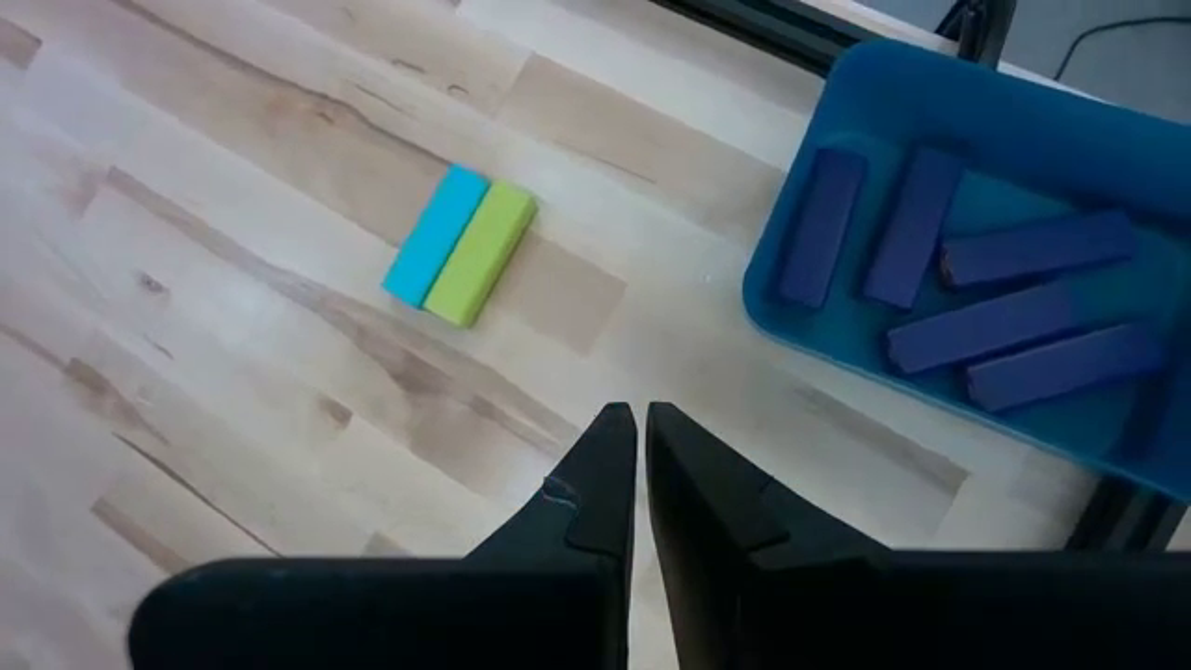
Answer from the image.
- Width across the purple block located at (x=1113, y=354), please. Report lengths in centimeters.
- 2 centimeters, roughly.
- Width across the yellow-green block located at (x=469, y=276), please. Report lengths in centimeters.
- 3 centimeters, roughly.
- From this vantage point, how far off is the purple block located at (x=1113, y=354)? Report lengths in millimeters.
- It's 256 millimeters away.
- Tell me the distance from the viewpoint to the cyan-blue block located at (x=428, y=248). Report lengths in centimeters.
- 31 centimeters or so.
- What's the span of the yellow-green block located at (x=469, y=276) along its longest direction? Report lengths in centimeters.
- Somewhere around 8 centimeters.
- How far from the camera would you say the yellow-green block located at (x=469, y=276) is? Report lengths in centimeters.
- 31 centimeters.
